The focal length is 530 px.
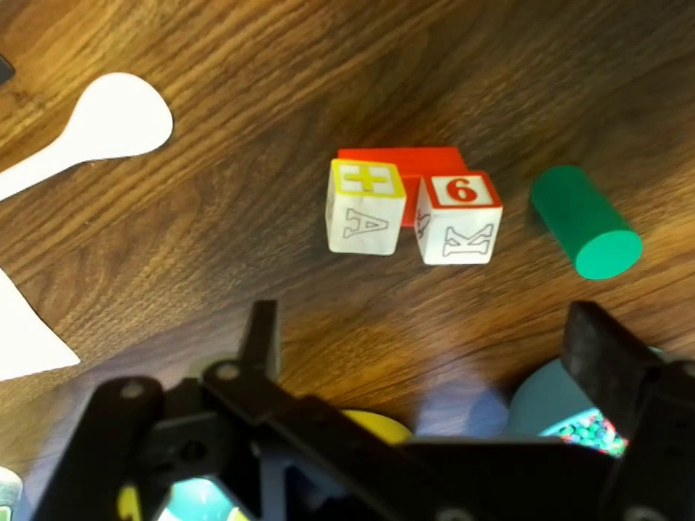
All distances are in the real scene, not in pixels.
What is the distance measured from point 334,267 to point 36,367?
0.217 meters

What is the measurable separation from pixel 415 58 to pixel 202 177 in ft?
0.389

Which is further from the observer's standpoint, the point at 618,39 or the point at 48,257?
the point at 48,257

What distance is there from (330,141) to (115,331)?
190 mm

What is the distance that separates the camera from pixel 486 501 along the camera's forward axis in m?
0.081

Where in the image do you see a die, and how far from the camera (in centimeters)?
[365,211], 21.8 centimeters

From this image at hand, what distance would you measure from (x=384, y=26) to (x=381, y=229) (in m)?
0.088

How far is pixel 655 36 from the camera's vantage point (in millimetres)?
242

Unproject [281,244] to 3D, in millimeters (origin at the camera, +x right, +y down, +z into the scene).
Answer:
(-37, -9, 300)

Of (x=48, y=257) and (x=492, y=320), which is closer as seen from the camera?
(x=48, y=257)

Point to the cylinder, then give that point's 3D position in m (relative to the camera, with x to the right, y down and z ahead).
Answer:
(586, 223), at (0.106, -0.017, 0.244)

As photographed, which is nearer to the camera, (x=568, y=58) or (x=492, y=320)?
(x=568, y=58)

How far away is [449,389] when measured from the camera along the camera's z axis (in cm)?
39.7

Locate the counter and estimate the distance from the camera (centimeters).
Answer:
(182, 250), 29.7 centimeters

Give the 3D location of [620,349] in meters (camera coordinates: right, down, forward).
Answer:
(0.067, 0.022, 0.134)

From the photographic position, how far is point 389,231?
225 mm

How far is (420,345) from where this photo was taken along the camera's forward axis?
363 millimetres

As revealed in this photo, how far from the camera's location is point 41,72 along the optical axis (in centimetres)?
22.9

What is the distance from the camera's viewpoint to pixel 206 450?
11.3 centimetres

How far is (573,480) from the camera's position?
8.8 cm

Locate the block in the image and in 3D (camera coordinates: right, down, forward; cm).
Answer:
(412, 165), at (3.0, -4.4, 25.0)
